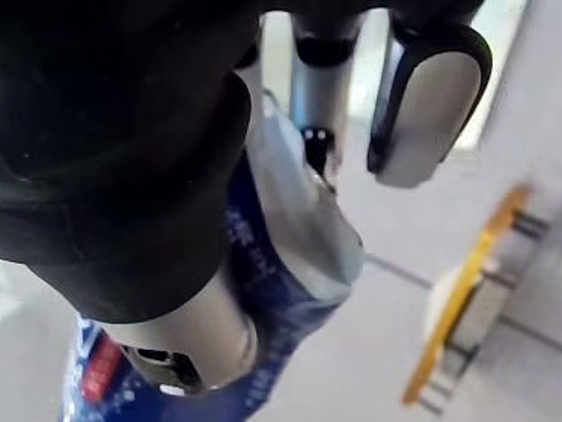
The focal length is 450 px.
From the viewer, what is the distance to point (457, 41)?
3.42 inches

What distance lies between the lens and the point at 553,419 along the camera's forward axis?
0.590 meters

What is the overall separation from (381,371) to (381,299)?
15.6cm

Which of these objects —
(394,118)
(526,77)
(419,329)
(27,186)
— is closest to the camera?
(27,186)

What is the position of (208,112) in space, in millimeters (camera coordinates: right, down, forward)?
(-9, -13, 59)

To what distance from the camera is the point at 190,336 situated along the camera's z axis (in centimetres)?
7.5

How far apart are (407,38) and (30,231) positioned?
7.5 cm

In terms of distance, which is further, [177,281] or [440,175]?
[440,175]

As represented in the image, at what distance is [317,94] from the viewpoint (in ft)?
0.441

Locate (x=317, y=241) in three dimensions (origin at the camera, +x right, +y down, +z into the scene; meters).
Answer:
(0.008, 0.007, 0.105)

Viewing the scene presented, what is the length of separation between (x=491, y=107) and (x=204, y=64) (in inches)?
18.11

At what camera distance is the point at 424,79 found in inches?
3.67

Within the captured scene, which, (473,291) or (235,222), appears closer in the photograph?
(235,222)

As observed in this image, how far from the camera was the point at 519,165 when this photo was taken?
46.1 cm

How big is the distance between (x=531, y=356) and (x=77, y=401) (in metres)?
0.595

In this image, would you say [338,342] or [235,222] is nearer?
[235,222]

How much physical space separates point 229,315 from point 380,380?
748mm

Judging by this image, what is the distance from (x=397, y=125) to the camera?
106mm

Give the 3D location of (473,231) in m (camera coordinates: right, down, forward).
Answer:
(0.223, 0.023, 0.527)

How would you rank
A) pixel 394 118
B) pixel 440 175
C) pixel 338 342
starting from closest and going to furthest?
pixel 394 118
pixel 440 175
pixel 338 342

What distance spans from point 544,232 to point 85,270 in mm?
518

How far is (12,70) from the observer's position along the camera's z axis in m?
0.041

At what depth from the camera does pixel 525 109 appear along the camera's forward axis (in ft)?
1.417
